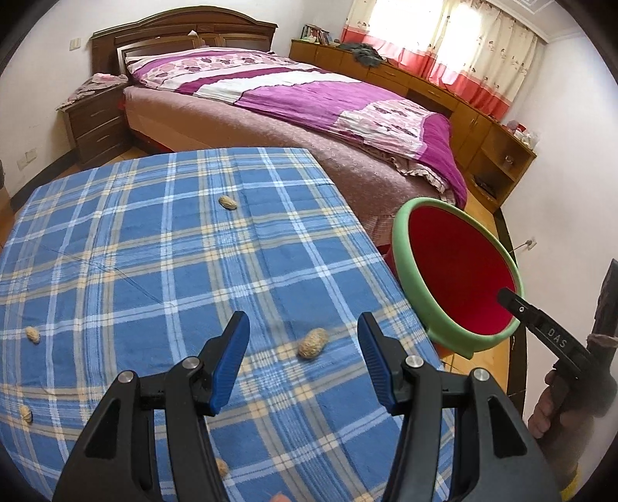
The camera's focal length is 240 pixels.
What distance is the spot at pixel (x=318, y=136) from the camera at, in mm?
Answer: 698 mm.
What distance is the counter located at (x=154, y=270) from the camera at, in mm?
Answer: 198 mm.
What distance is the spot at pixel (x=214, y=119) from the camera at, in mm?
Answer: 763 mm.
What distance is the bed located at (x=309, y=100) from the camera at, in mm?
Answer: 735 mm.
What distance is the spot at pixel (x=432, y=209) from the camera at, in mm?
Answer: 345 mm.
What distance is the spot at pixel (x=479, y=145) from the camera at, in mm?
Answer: 1868 mm.
